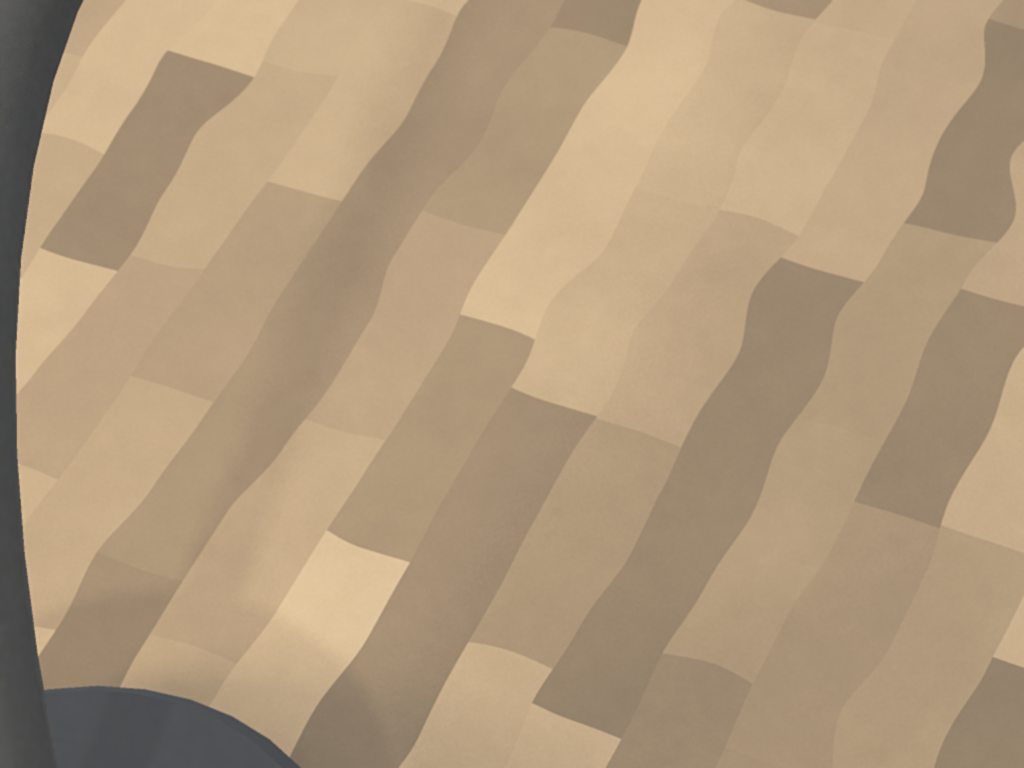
Prompt: How much deeper does point (53, 150) sit in the image than point (20, 531)?
A. 11.5 inches
B. 3.6 inches
C. 5.3 inches
D. 7.8 inches
Response: A.

Prompt: How far back from the lens is point (97, 719)?
A. 32.3 inches
B. 70.1 inches
Response: A.

Prompt: Tell me the distance between the camera and point (953, 319).
A. 65.7 inches
B. 35.8 inches
Response: B.

Prompt: Please estimate how far point (53, 150) lies from point (118, 756).
A. 8.8 inches
B. 5.1 inches
Response: A.

